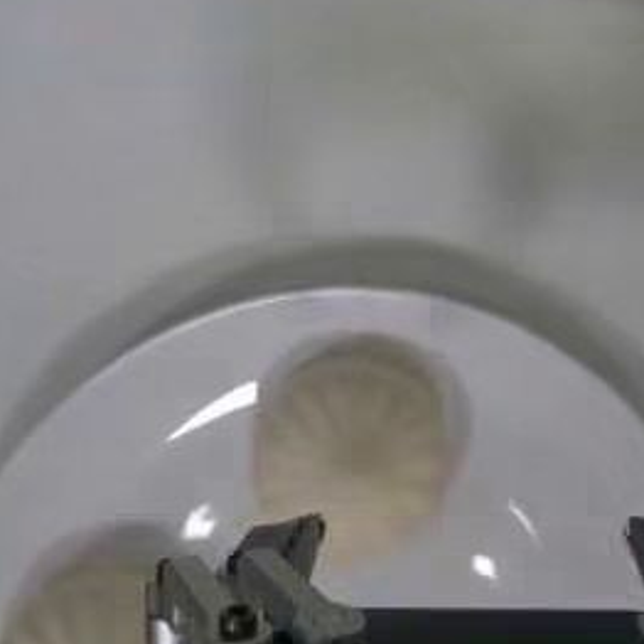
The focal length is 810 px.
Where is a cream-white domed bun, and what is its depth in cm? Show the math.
Position in the image: (357, 453)
Edge pixels: (331, 345), (372, 553)
Apparent size = √((372 − 331)² + (553 − 345)²) = 212 px
True size ≈ 8.6 cm
Depth = focal length × true size ÷ apparent size = 810 × 8.6 ÷ 212 = 32.9 cm
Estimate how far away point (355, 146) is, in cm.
34.1
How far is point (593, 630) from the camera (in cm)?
16.0
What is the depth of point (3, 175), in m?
0.325
